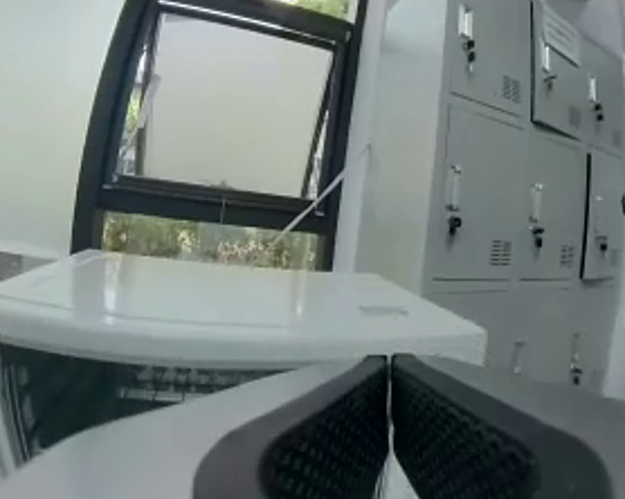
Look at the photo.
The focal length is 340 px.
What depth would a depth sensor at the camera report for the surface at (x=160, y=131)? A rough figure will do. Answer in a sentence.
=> It's roughly 1.4 metres from the lens.
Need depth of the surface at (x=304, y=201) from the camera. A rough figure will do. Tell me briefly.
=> Roughly 1.4 metres from the viewpoint.
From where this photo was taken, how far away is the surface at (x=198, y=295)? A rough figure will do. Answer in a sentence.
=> The depth is 0.3 metres.
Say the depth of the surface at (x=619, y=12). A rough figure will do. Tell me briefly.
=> Roughly 1.5 metres.
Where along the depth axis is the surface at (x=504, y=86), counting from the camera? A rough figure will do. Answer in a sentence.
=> Its depth is about 0.7 metres.
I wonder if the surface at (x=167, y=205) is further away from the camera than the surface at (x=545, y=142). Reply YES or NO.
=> YES
